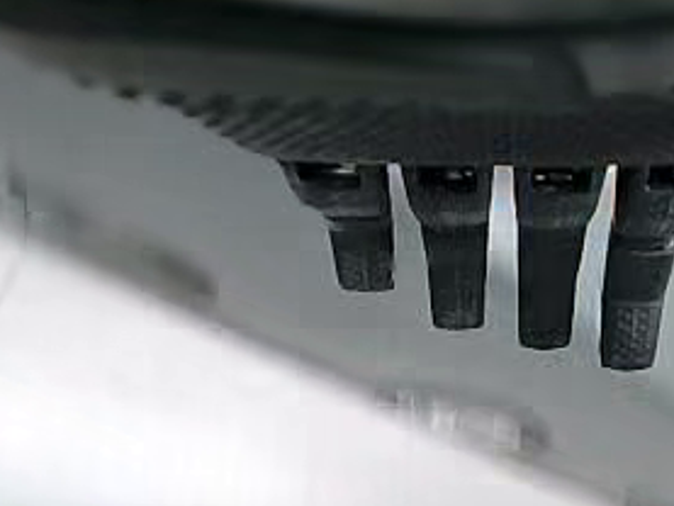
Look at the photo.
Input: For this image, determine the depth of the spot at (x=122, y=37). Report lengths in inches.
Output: About 2.8 inches
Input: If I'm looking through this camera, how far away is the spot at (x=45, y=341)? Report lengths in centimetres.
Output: About 71.2 centimetres
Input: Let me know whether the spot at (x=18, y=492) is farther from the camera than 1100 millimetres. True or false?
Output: False
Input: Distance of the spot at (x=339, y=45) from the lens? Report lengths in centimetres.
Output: About 6.8 centimetres
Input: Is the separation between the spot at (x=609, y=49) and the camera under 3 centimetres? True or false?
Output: False
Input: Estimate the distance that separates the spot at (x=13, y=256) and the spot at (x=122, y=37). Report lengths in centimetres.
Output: About 68.3 centimetres
